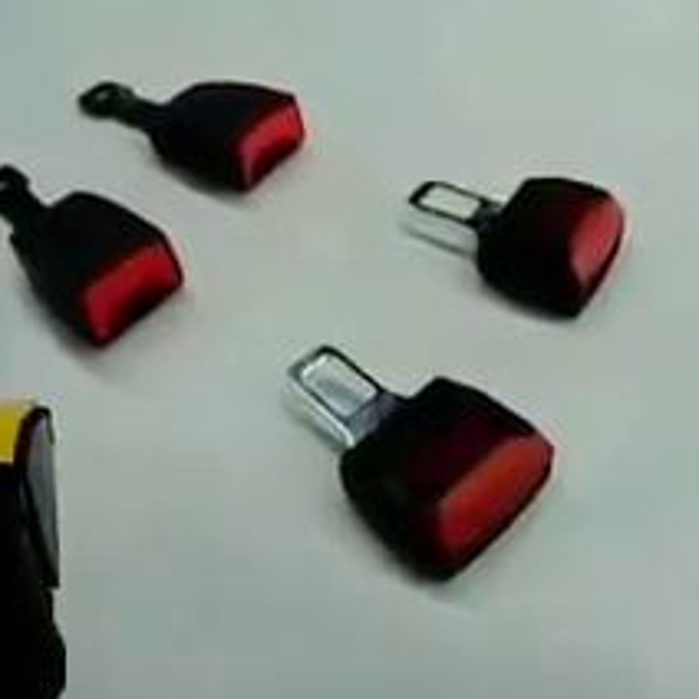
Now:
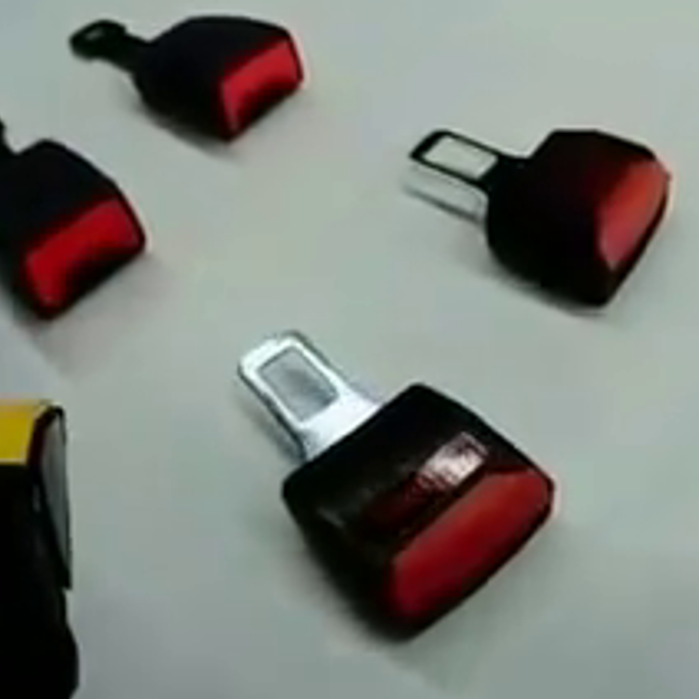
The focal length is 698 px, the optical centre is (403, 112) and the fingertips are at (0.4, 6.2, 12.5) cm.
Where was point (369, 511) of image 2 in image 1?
[412, 475]
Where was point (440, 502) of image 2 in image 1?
[468, 463]
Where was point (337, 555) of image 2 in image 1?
[383, 515]
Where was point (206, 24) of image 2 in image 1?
[216, 90]
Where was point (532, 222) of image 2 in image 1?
[514, 253]
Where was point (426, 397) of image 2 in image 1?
[448, 386]
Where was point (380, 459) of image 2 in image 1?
[415, 437]
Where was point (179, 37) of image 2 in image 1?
[191, 101]
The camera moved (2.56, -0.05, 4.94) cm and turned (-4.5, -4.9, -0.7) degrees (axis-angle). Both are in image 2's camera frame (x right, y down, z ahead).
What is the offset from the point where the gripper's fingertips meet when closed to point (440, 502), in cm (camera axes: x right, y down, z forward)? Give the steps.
Match in image 1: (468, 463)
Lens distortion: large, but it has little effect on this depth
With the camera's turn undone = (468, 463) rotated by (4.5, 4.9, 0.7) degrees = (522, 401)
Disparity in y = 401 − 502 = -101 px
Pixels from centre = 401 − 112 = 289 px
Depth = (focal length × move down − pixels from centre × move ahead) ÷ disparity = (698 × (-0.05) − 289 × 4.94) ÷ (-101) = (-34.9 − 1427.66) ÷ (-101) = -1462.56 ÷ (-101) = 14.5 cm
Right of the camera ≈ 0.9 cm
Down from the camera ≈ 9.2 cm
Offset = (right, down, depth) − fingertips = (0.9, 9.2, 14.5) − (0.4, 6.2, 12.5) = (0.5, 3.0, 2.0) cm
Between the fingers? no
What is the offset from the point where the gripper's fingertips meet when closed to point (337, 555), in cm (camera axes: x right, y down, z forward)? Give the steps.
Match in image 1: (383, 515)
Lens distortion: too large to triangulate
Depth by eye ≈ 13.6 cm
Right of the camera ≈ -1.5 cm
Down from the camera ≈ 10.2 cm
Offset = (right, down, depth) − fingertips = (-1.5, 10.2, 13.6) − (0.4, 6.2, 12.5) = (-1.9, 4.0, 1.1) cm
Between the fingers? no
